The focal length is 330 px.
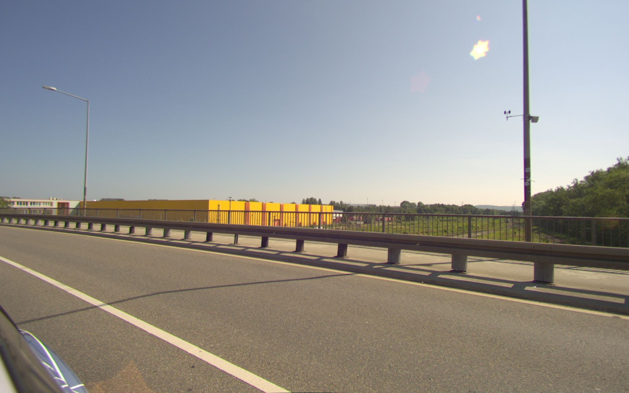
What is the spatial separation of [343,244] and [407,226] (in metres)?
2.97

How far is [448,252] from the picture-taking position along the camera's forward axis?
603cm

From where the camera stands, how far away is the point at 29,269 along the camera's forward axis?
754 centimetres

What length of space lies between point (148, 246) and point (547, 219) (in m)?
11.9

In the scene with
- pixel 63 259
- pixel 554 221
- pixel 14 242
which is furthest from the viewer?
pixel 14 242

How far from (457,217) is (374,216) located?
247cm

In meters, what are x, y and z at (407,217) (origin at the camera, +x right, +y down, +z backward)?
(2.89, 0.63, -9.62)

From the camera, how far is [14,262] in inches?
335

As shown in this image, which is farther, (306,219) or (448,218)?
(306,219)

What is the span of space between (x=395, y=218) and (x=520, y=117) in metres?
4.10

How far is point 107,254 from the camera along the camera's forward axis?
968 centimetres

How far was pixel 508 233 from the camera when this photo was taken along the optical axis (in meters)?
7.94

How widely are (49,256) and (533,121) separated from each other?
529 inches

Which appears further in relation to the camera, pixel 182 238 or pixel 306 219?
pixel 182 238

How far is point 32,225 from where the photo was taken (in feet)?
71.0

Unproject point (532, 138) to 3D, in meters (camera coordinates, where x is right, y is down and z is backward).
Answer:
(5.54, -1.38, -8.12)

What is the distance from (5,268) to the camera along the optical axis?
758 cm

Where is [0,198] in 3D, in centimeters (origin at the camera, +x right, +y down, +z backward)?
(-6724, 60, -7108)

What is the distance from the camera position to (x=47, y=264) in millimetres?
8073

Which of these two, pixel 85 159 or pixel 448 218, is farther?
pixel 85 159

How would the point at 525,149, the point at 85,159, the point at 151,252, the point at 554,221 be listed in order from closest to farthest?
the point at 554,221
the point at 525,149
the point at 151,252
the point at 85,159

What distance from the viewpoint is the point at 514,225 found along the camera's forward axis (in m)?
7.91

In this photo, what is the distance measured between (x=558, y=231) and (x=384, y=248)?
13.5 ft
